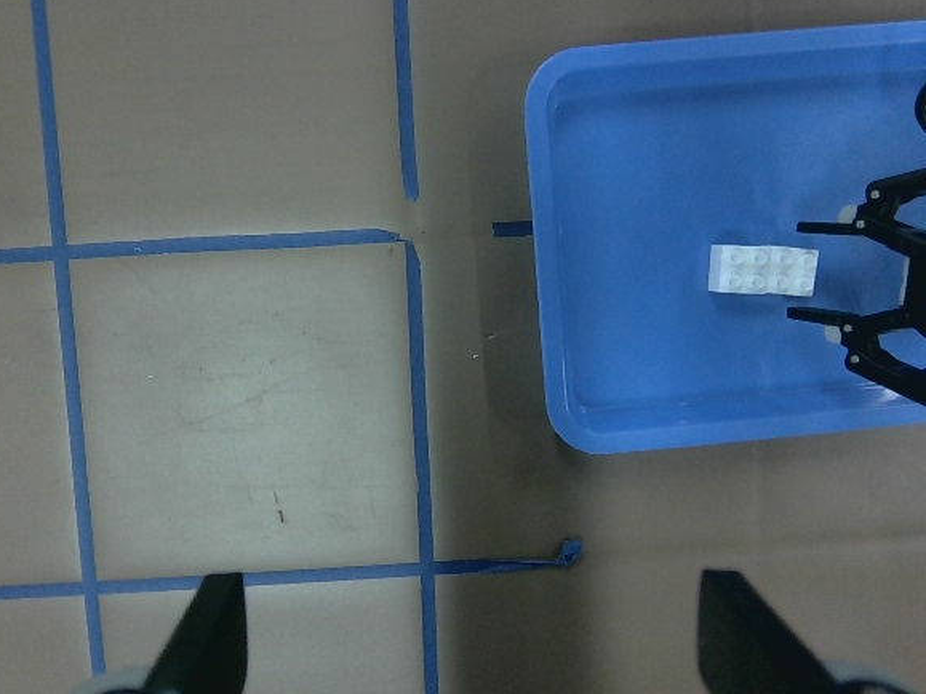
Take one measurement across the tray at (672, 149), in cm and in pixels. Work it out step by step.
Physical span: about 26.7 cm
Edges: (722, 37), (752, 439)
Span in pixels = sqrt((752 - 722)^2 + (439 - 37)^2) = 403 px
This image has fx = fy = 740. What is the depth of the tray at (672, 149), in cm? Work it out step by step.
Distance from the camera = focal length * physical span / span in pixels = 740 * 26.7 / 403 = 49.0 cm
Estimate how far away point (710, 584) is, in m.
0.140
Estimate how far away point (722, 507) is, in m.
0.534
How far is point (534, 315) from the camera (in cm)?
51.8
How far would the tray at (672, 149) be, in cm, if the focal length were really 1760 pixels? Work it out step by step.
Distance from the camera = focal length * physical span / span in pixels = 1760 * 26.7 / 403 = 116.6 cm
